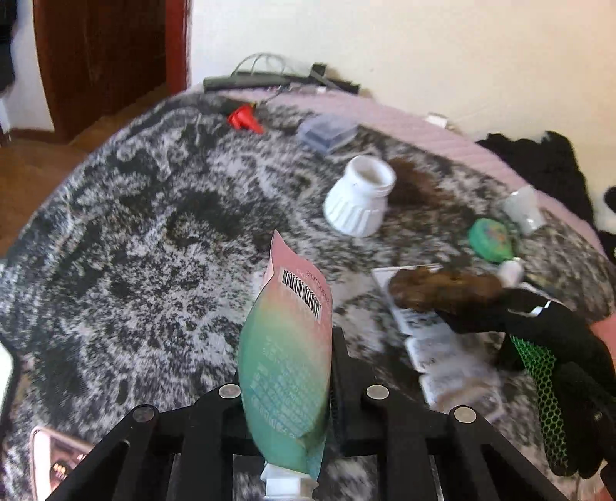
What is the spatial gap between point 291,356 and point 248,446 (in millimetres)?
33

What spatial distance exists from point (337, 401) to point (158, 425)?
0.059 metres

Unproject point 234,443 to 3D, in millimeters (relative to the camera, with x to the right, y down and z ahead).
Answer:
(-21, 57, 59)

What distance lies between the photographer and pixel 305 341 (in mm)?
79

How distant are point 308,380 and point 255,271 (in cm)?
13.8

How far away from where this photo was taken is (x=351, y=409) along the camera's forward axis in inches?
2.66

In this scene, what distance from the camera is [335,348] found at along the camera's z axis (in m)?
0.098

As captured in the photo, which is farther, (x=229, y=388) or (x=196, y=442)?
(x=229, y=388)

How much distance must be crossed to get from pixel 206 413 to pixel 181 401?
0.112 m

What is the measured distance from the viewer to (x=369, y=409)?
0.220 ft

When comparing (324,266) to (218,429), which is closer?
(218,429)

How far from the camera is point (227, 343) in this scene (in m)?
0.170

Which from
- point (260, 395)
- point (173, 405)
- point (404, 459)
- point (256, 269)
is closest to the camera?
point (404, 459)

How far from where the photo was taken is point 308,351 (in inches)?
3.07

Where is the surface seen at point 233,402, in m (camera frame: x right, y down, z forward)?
(-0.023, 0.047, 0.069)

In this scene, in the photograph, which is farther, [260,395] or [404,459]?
[260,395]

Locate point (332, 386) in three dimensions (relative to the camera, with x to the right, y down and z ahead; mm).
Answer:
(10, 47, 82)

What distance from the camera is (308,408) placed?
2.63 inches

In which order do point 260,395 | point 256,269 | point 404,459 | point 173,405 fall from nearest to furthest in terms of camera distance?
1. point 404,459
2. point 260,395
3. point 173,405
4. point 256,269

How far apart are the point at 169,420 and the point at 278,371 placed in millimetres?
41

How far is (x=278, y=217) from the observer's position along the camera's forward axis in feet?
0.759

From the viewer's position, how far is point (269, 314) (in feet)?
0.261

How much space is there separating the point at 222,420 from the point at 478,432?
0.076m
